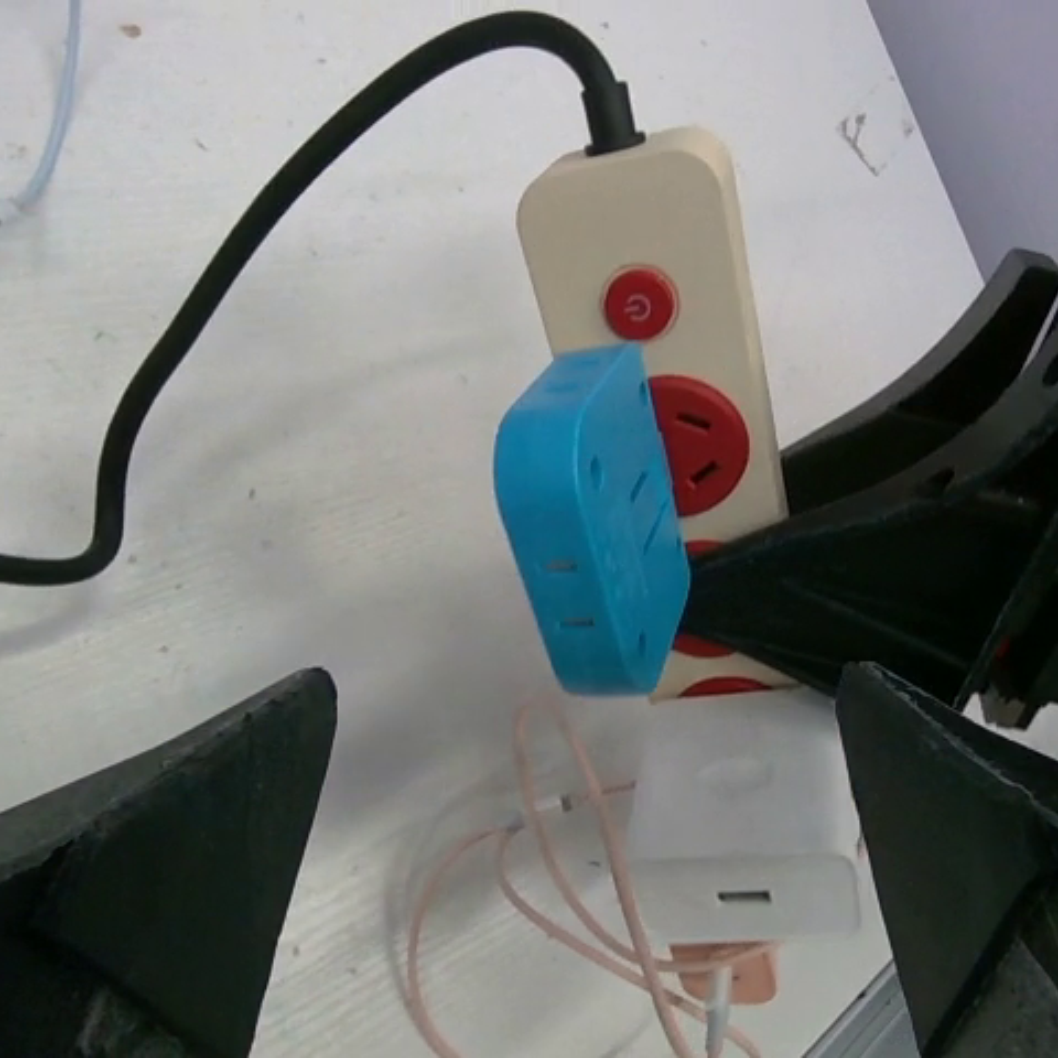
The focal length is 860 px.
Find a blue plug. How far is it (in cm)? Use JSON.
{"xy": [589, 530], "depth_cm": 15.2}
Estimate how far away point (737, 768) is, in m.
0.212
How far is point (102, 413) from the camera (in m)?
0.281
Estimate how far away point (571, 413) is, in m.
0.152
